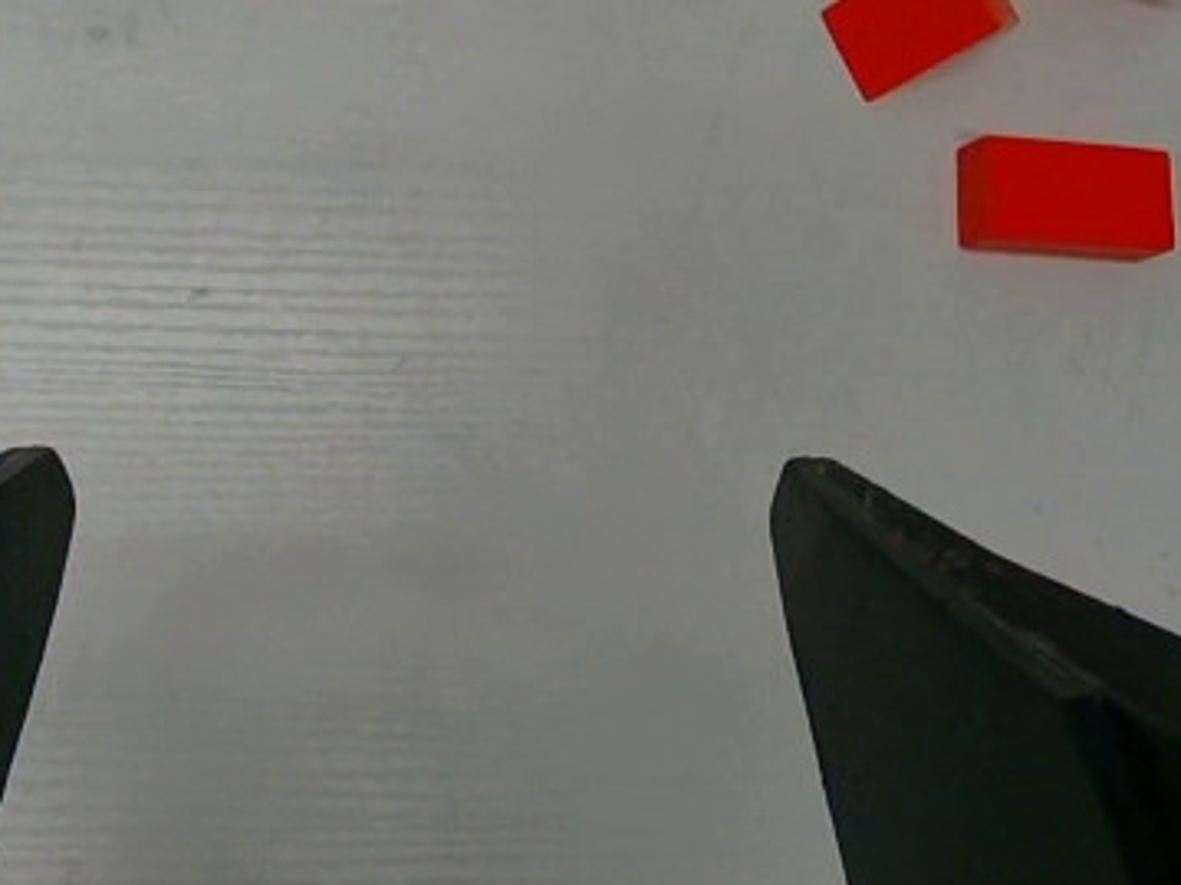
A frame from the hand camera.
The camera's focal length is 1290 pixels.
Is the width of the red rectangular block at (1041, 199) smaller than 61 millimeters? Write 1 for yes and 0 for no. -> 1
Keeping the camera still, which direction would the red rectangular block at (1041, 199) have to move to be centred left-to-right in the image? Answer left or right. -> Left
